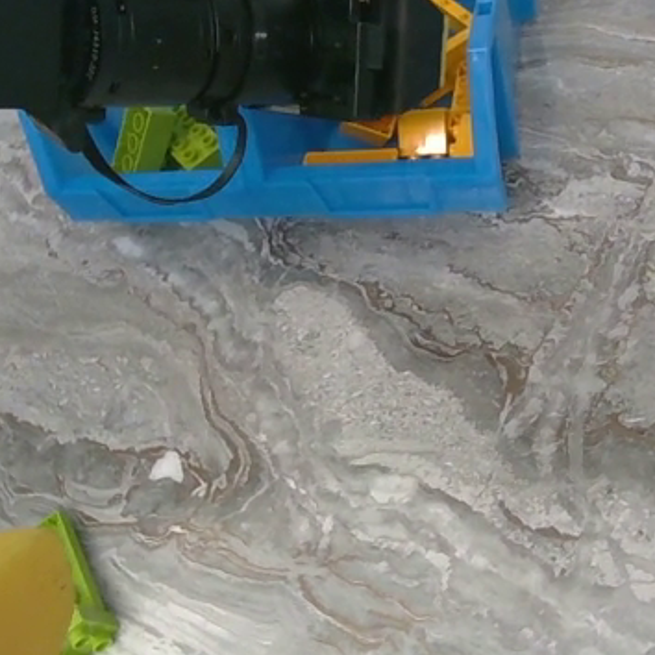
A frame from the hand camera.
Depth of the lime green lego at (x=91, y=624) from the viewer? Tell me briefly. About 13.5in from the camera.
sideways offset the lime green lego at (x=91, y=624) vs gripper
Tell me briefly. 6.1in left or so.
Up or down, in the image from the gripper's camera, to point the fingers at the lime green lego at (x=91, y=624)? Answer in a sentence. Move the hand down.
